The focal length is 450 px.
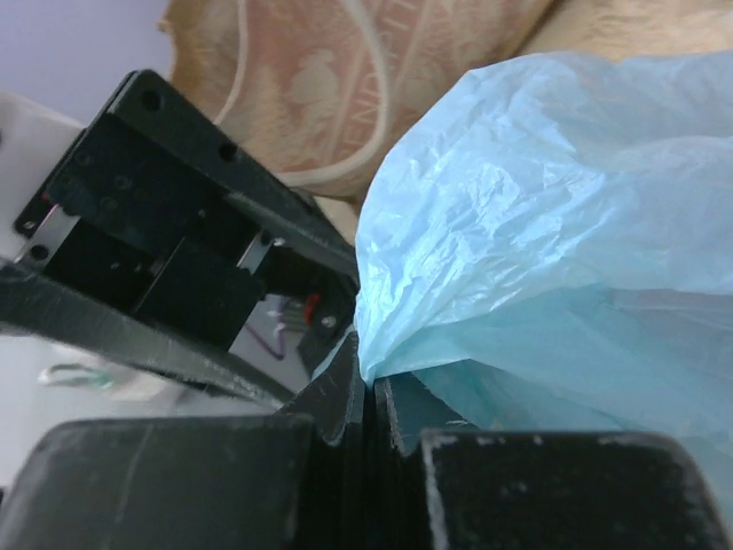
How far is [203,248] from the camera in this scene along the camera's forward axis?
19.9 cm

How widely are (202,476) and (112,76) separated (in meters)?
0.729

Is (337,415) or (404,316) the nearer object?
(337,415)

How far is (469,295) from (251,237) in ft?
0.432

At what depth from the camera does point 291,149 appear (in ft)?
1.211

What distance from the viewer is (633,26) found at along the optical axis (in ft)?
1.081

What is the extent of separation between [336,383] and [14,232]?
0.151 m

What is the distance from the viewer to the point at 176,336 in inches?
6.71

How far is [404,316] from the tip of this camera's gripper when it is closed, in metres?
0.037

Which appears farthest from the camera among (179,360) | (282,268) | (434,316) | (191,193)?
(282,268)

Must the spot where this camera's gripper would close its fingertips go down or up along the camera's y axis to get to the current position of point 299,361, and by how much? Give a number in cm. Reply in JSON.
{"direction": "down", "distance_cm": 8.6}

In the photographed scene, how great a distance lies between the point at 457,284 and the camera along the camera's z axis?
116mm

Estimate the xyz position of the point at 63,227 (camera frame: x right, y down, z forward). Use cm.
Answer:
(-12.0, -2.1, 17.2)

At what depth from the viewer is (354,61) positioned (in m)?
0.353

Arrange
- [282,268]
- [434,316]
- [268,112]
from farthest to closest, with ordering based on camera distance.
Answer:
[282,268] → [268,112] → [434,316]

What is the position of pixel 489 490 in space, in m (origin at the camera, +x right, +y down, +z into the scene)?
(0.008, 0.014, 0.030)

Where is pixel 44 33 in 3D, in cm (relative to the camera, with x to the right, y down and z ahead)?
(-40.6, -30.4, 54.6)

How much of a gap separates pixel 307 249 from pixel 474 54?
296mm

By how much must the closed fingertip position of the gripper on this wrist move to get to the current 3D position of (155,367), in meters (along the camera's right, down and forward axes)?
(-0.079, 0.013, 0.014)

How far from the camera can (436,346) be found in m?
0.114

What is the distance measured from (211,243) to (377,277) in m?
0.107

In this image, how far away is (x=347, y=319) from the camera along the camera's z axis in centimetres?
52.2

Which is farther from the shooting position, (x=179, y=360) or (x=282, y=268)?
(x=282, y=268)

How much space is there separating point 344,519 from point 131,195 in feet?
0.533

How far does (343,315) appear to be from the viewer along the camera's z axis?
0.529 meters

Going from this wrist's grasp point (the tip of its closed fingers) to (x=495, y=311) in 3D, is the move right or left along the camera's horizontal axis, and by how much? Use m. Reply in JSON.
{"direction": "right", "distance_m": 0.033}

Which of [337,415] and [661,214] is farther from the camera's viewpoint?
[661,214]
